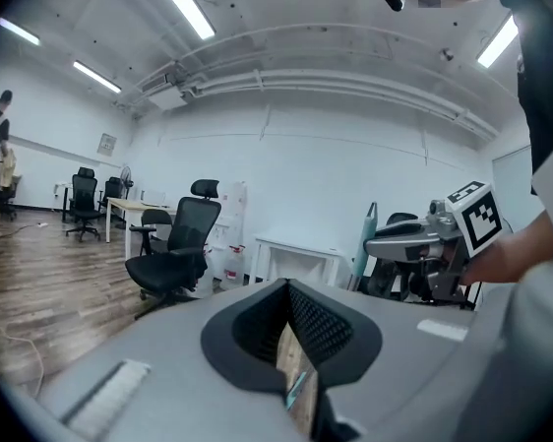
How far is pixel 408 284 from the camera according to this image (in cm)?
111.3

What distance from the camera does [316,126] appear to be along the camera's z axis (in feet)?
6.013

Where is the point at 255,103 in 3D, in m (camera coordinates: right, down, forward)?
(-0.377, -1.957, 2.065)

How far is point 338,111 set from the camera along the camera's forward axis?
1747 millimetres

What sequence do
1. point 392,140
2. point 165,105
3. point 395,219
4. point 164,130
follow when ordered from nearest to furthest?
point 395,219 < point 392,140 < point 165,105 < point 164,130

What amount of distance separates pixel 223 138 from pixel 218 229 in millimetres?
1522

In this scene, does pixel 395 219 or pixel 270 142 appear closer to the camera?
pixel 395 219

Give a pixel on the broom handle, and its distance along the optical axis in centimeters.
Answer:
(369, 233), 20.0 centimeters

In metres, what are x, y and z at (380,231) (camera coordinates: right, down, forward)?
(0.170, 0.020, 0.214)

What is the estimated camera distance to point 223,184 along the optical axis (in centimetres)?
191.2

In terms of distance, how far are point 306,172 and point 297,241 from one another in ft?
3.128

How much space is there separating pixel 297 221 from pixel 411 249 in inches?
70.13

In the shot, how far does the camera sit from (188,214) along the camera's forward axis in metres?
1.314

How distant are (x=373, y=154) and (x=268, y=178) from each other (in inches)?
58.88

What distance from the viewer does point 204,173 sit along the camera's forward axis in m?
2.280

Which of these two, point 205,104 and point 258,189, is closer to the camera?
point 258,189

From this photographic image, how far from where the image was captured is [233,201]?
1922mm

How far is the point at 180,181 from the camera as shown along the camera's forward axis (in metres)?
2.422
